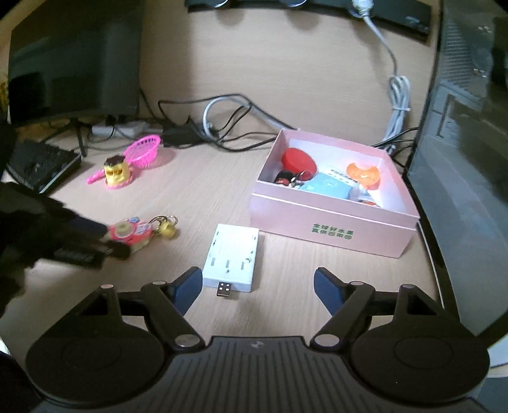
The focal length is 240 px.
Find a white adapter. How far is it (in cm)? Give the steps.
Location: (233, 257)
Endpoints: (206, 258), (254, 264)
Size in pixels = sqrt((254 - 206)^2 + (264 - 258)^2) = 48 px
Real size: about 5.0 cm
Depth = focal length * real size / size in pixels = 240 * 5.0 / 48 = 25.0 cm
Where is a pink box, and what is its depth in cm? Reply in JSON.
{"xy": [333, 222], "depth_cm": 25.5}
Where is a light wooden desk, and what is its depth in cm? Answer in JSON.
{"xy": [317, 79], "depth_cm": 40.2}
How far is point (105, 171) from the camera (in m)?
0.337
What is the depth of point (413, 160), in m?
0.346
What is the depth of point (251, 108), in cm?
46.2
